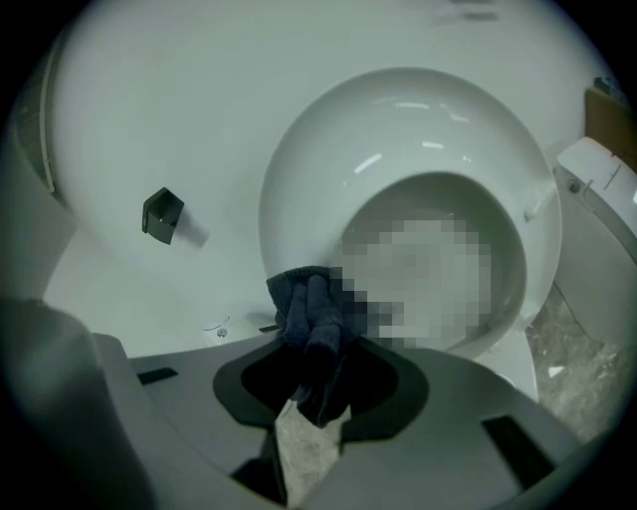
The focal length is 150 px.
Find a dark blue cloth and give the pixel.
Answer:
[311,314]

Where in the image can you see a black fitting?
(161,214)

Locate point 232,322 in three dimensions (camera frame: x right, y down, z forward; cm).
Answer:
(-48.9, 36.0, 71.9)

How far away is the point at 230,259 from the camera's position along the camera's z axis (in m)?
0.609

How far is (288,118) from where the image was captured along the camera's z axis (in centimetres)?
26.4

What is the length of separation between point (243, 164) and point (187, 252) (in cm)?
54.9

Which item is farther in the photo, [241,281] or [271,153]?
[241,281]

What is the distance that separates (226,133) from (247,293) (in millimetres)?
772

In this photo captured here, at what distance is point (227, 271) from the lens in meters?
0.673

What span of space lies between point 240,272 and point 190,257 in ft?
0.908

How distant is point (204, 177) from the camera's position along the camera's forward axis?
355 millimetres

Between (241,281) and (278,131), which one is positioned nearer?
(278,131)

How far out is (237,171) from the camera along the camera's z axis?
13.84 inches

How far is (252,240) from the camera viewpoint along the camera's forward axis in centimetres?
52.9

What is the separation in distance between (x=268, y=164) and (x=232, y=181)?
0.409 ft

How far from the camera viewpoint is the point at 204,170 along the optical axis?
0.340m

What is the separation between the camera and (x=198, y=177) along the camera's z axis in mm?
352

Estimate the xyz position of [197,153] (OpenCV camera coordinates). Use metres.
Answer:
(-0.348, -0.290, 0.301)

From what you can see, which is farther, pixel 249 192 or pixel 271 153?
pixel 249 192
